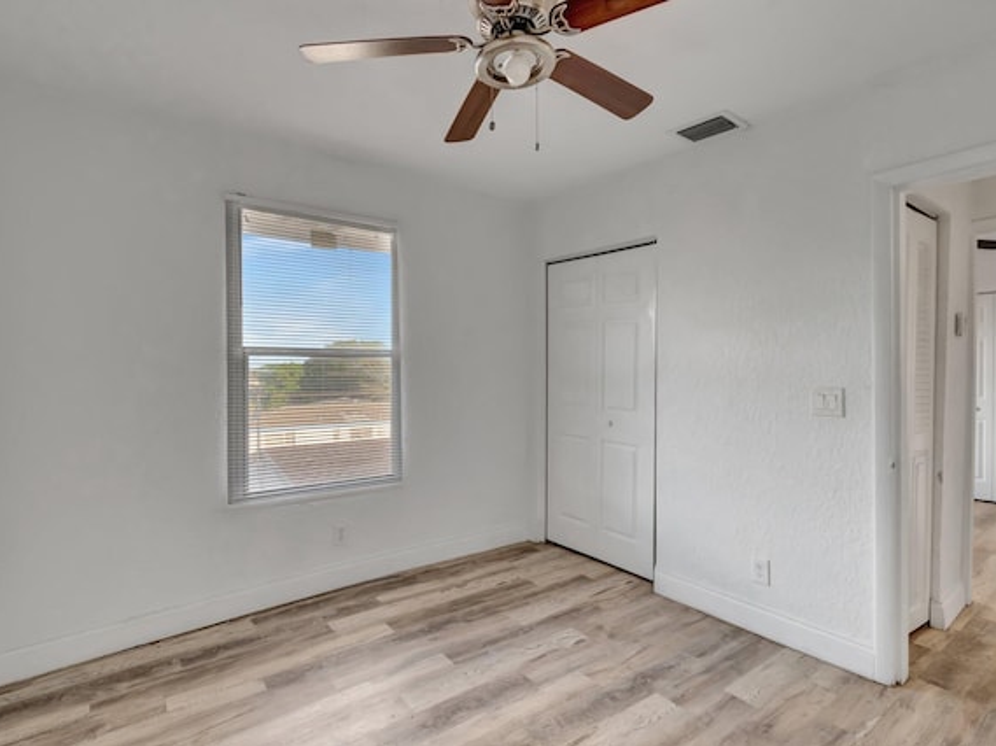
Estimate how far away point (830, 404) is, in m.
2.381
